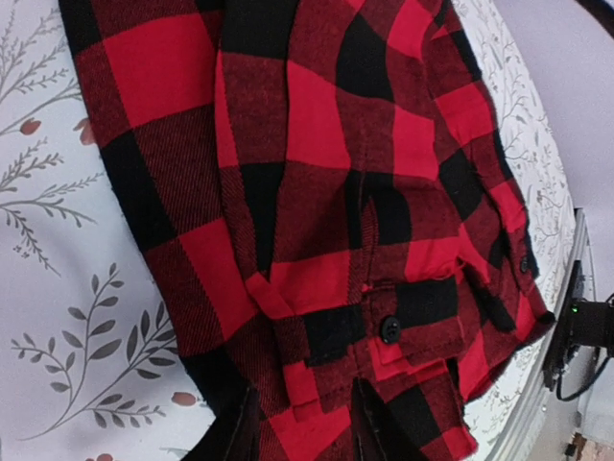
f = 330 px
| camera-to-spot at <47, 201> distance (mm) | 88 |
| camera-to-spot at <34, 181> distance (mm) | 85 |
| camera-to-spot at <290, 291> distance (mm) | 116 |
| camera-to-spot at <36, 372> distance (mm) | 80 |
